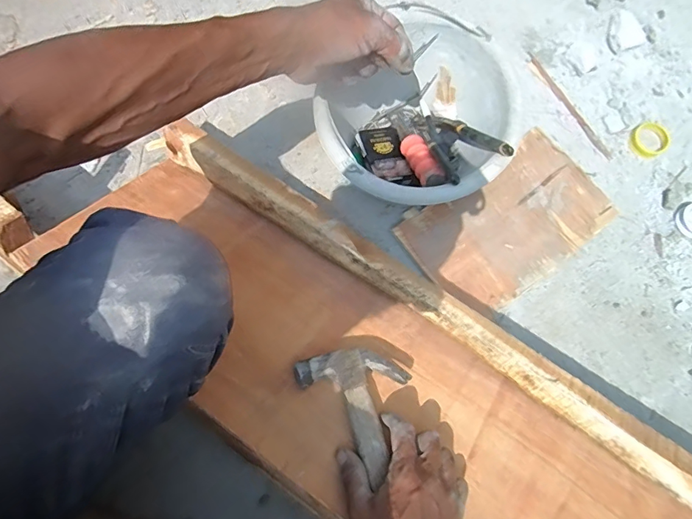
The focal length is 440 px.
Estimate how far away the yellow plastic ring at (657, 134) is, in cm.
71.7
